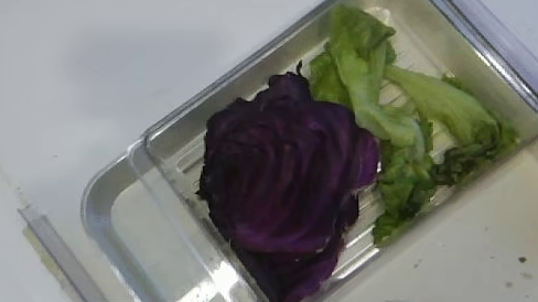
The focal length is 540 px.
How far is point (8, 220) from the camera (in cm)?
34.6
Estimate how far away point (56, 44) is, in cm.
36.4
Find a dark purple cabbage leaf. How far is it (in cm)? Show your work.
Pixel: (289, 158)
Edge pixels: (236, 100), (342, 247)
Apparent span = √((342 - 236)² + (247 - 100)²) = 181 px
True span ≈ 10.8 cm
Distance = focal length · true span / apparent span = 540 · 10.8 / 181 = 32.2 cm
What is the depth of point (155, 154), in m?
0.339
